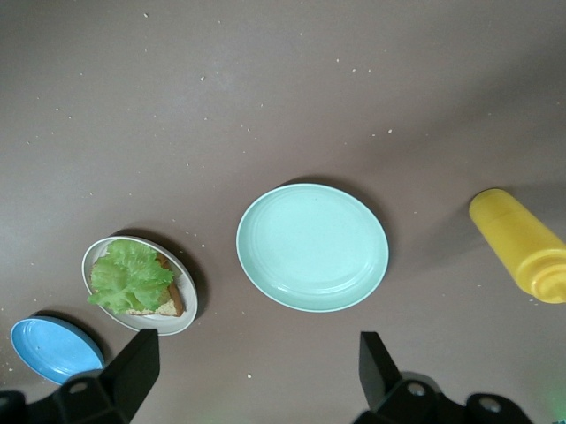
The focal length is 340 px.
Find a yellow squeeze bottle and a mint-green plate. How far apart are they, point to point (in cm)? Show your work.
Yellow squeeze bottle: pixel (527, 247), depth ≈ 28.7 cm
Mint-green plate: pixel (311, 245), depth ≈ 46.6 cm
Difference across the image ≈ 17.0 cm
Depth difference = 46.6 − 28.7 = 17.9 cm
Total distance = √(difference across the image² + depth difference²) = √(17.0² + 17.9²) = 24.7 cm
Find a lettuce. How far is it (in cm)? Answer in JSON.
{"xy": [128, 280], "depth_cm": 53.9}
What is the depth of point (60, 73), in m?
0.432
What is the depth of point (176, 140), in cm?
44.2
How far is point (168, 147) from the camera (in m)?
0.449
